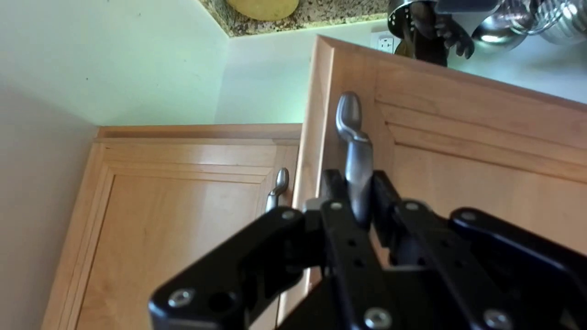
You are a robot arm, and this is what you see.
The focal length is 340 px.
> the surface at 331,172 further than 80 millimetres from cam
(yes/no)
yes
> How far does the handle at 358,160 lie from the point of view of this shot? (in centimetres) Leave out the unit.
15.7
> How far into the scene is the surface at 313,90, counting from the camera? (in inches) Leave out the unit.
7.6
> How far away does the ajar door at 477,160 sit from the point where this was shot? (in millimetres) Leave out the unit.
205
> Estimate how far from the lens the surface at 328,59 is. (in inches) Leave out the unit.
7.9
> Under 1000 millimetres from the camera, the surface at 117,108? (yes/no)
yes
